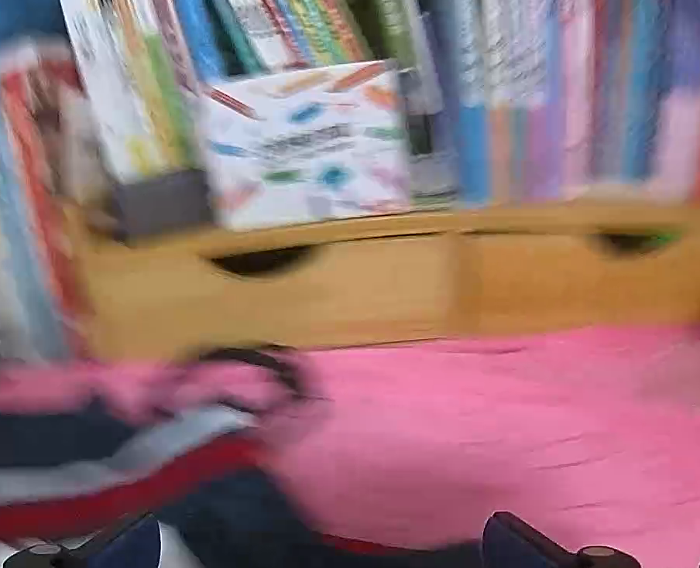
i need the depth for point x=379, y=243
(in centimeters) 34.7 cm
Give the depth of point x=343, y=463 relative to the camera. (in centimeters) 26.3 cm
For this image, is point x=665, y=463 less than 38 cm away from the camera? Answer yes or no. yes
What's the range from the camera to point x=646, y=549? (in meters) 0.190 m
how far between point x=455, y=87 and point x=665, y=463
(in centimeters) 24.5 cm
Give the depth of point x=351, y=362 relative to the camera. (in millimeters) 343 mm
